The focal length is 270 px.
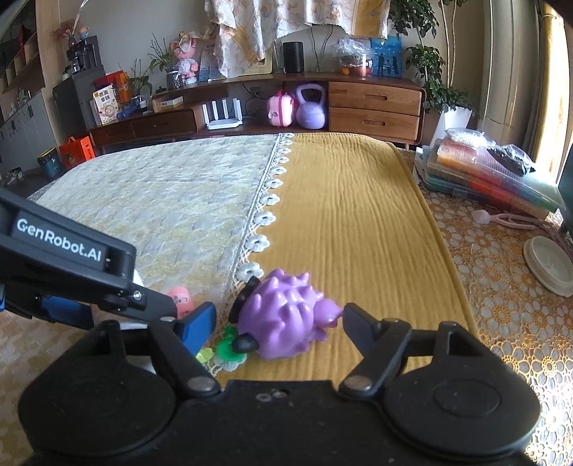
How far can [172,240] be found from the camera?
9.82 inches

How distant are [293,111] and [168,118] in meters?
0.849

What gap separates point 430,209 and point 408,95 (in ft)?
4.085

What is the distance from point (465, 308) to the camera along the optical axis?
0.163 metres

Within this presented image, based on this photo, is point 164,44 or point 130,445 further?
point 164,44

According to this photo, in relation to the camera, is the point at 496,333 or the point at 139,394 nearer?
the point at 139,394

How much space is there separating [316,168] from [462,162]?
19.3 cm

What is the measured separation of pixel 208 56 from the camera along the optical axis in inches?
58.69

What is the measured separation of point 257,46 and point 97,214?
5.004 feet

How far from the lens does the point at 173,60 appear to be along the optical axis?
1488 mm

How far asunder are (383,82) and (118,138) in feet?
6.407

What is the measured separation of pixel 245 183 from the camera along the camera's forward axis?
320mm

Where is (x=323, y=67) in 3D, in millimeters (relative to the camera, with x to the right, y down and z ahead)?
(276, -1135, 1431)

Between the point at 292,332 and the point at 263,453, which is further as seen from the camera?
the point at 292,332

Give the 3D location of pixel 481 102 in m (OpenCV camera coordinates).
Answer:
(1.144, -0.810, 1.031)

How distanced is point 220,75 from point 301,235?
1755 millimetres

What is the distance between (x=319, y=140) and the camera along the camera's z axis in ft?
1.357

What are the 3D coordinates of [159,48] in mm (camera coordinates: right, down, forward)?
(-935, -1512, 1481)

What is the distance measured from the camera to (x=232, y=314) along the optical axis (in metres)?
0.149

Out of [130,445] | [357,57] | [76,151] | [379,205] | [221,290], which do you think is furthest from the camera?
[76,151]

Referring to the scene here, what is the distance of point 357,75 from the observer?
1247 mm

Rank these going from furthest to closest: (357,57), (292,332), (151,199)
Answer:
1. (357,57)
2. (151,199)
3. (292,332)

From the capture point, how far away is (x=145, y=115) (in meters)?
1.565
